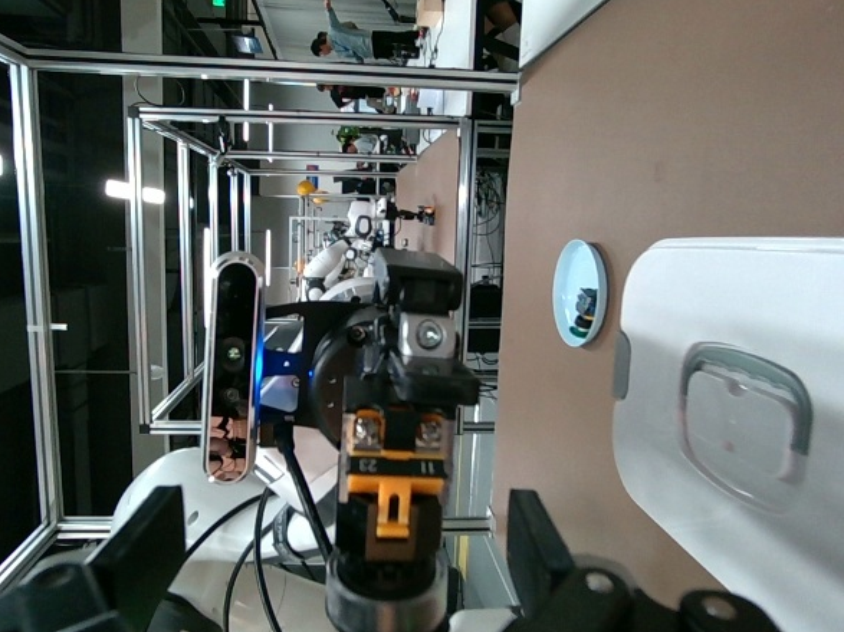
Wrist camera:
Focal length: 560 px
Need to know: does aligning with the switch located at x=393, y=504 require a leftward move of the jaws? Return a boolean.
False
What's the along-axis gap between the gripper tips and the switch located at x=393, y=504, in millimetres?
Around 39 mm
